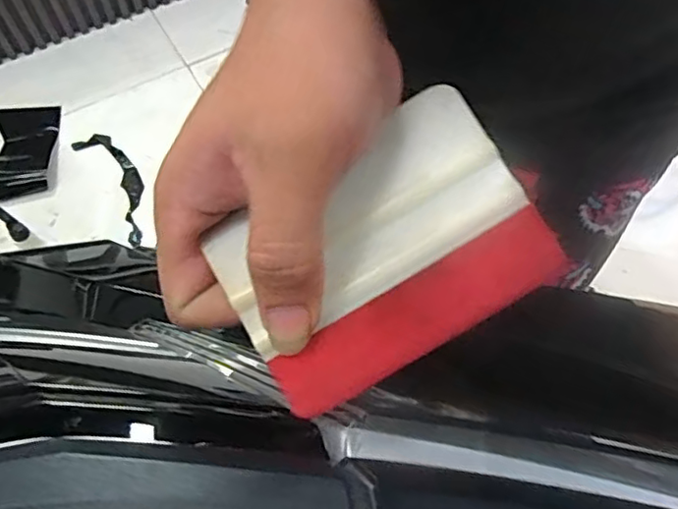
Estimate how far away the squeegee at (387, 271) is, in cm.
20.1
